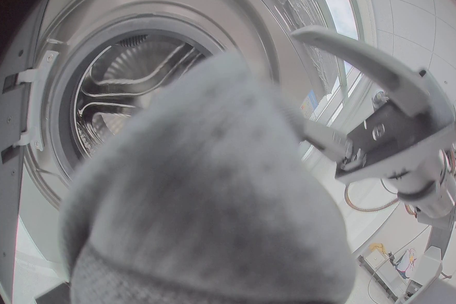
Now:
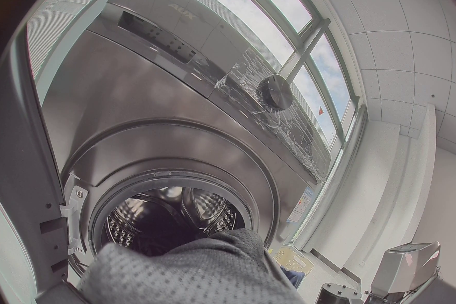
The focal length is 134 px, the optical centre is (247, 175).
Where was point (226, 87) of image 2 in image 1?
out of view
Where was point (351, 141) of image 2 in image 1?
[353, 98]
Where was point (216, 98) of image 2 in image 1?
out of view
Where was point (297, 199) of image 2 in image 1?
[299, 100]
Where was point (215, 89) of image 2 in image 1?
out of view
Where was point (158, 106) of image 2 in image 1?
out of view
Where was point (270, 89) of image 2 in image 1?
out of view
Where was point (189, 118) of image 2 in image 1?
out of view
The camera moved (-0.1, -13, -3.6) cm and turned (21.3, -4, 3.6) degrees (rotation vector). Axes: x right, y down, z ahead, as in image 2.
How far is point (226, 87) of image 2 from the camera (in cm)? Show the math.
Same point in image 1: out of view, so can't triangulate
Estimated depth ≈ 15.4 cm
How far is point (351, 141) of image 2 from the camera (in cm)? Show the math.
Same point in image 1: (353, 98)
Lens distortion: too large to triangulate
Estimated depth ≈ 190.2 cm
